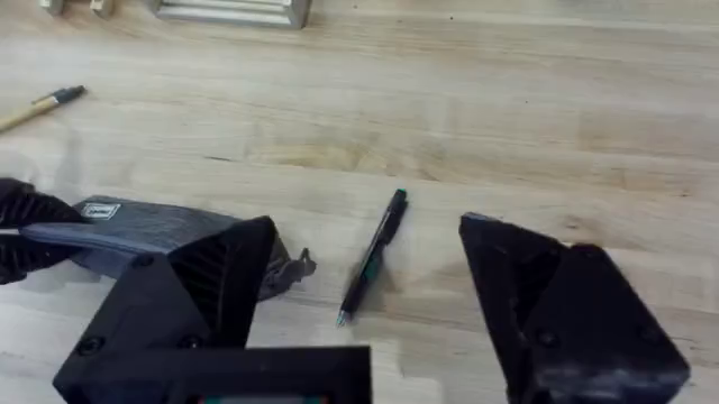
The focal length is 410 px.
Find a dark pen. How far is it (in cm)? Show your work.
Pixel: (374, 255)
Opposite edges: (341, 326), (406, 192)
Apparent size = sqrt((406 - 341)^2 + (326 - 192)^2) = 149 px
Physical size ≈ 14.0 cm
Distance = focal length * physical size / apparent size = 410 * 14.0 / 149 = 38.5 cm
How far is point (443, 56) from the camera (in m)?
0.436
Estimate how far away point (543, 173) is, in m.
0.396
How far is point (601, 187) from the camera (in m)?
0.386
